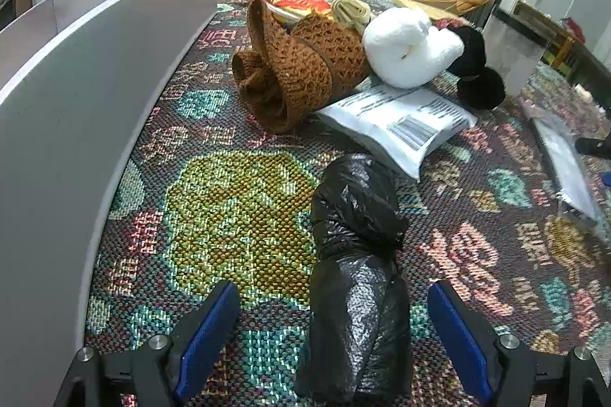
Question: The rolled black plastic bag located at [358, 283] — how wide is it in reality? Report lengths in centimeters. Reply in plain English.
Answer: Looks like 4.3 cm.

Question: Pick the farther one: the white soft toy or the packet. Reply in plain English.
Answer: Probably the packet.

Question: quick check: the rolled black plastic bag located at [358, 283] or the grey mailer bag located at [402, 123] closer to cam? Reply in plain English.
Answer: The rolled black plastic bag, I think.

